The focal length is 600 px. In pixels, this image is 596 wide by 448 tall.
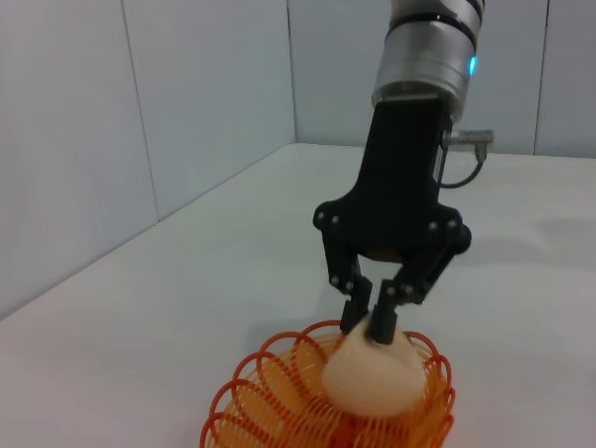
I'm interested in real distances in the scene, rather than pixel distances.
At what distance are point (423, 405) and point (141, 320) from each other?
0.27m

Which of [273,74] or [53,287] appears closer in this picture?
[53,287]

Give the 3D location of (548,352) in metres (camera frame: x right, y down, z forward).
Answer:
(0.191, 0.098, 0.464)

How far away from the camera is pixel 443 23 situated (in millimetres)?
386

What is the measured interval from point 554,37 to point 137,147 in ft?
1.91

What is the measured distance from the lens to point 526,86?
0.88 m

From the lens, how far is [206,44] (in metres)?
0.77

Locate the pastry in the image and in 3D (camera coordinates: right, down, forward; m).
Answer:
(370, 377), at (0.040, 0.085, 0.333)

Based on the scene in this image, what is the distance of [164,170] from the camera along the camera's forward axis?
728 mm

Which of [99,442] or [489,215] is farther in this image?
[489,215]

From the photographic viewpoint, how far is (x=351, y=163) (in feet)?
3.03

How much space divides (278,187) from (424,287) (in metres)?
0.52

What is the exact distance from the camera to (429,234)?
1.093ft

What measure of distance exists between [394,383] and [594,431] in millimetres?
151

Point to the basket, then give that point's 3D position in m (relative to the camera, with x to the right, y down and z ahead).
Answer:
[268,405], at (-0.018, 0.110, 0.365)

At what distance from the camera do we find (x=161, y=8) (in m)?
0.68

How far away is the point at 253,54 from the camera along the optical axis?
874mm

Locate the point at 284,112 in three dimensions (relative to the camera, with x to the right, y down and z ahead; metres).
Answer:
(-0.023, -0.184, 0.983)

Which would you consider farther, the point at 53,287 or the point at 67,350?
the point at 53,287
